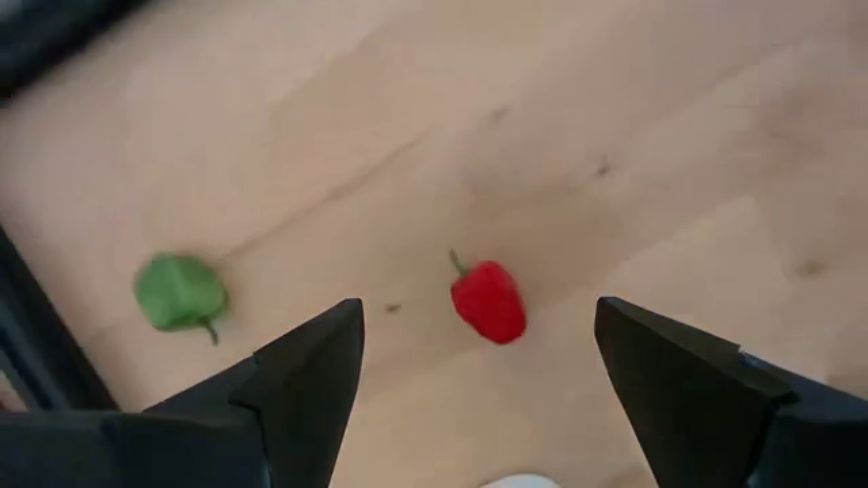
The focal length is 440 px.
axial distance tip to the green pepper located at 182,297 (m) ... 0.07
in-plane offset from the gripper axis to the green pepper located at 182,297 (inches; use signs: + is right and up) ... -5, -1
